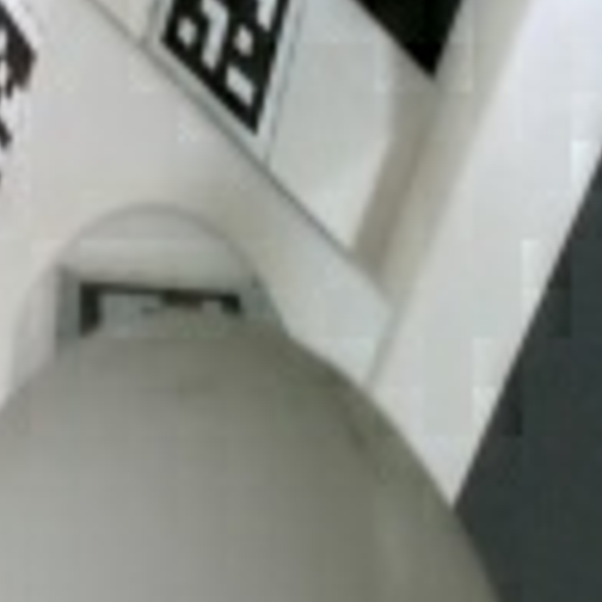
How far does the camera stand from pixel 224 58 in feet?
0.577

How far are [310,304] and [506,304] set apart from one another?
0.051m

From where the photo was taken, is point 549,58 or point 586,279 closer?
point 549,58

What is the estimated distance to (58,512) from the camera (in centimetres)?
8.1

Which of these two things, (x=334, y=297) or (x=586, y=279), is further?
(x=586, y=279)

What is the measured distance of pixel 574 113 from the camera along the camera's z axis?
0.174 meters

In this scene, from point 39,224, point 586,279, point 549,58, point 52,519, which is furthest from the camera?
point 586,279

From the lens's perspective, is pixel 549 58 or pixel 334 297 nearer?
pixel 334 297

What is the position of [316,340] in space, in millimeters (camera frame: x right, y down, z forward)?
(2, 3, 143)

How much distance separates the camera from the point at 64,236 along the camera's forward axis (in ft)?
0.443

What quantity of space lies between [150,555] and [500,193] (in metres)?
0.110

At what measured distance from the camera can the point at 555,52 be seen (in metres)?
0.172

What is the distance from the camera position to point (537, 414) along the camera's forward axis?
0.723ft

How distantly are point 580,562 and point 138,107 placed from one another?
0.137 m

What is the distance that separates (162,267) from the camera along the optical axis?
13.3 cm

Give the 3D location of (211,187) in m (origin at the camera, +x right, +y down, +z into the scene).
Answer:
(-0.013, -0.009, 0.137)

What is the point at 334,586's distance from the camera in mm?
82

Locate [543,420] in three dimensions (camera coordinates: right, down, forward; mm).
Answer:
(53, 15, 221)

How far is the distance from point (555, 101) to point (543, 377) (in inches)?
2.14

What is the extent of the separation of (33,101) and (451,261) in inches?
3.11

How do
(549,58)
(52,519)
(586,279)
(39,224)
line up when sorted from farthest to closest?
(586,279)
(549,58)
(39,224)
(52,519)

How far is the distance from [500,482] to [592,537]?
2.3 cm

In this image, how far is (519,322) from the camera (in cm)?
18.0
